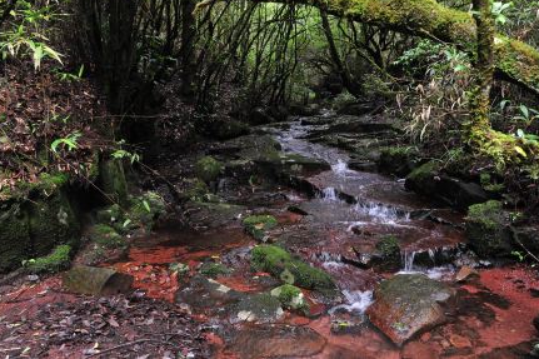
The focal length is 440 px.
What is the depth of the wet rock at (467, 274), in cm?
601.2
